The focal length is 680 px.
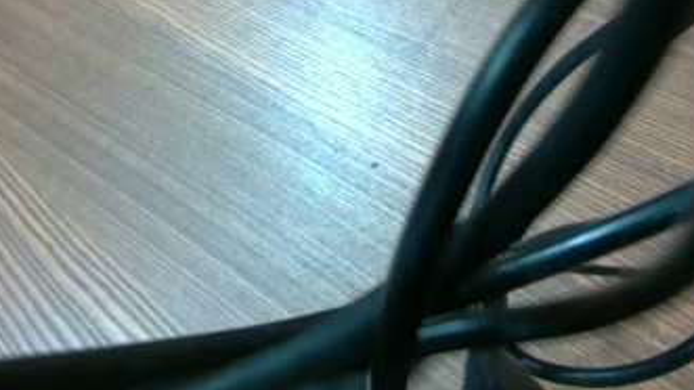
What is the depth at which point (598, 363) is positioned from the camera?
266 millimetres

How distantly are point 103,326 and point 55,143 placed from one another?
0.12 meters

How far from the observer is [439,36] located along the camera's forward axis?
1.077 feet

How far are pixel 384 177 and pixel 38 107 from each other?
9.38 inches

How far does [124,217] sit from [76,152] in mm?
60

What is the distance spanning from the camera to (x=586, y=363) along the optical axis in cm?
26.8

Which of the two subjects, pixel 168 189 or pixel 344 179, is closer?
pixel 344 179

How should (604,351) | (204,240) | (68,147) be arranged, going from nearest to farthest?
(604,351) → (204,240) → (68,147)

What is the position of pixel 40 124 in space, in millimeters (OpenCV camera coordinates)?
(-189, -44, 416)

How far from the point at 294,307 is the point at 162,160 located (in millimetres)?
117

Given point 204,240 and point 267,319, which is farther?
point 204,240

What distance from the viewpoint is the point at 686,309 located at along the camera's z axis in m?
0.26

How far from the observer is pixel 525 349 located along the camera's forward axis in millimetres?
278

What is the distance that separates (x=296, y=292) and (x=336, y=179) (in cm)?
5.6

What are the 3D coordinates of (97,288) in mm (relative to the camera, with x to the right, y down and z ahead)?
(-132, 49, 365)

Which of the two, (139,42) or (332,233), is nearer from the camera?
(332,233)

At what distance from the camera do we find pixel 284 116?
35.0cm

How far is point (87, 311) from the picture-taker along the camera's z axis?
0.36 m

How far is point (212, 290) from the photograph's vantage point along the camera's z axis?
0.34m

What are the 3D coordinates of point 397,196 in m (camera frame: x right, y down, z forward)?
(0.023, 0.000, 0.315)

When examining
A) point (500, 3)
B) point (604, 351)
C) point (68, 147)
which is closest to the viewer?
point (604, 351)

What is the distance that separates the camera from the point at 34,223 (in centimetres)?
39.5

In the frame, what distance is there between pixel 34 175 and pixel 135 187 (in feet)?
0.25
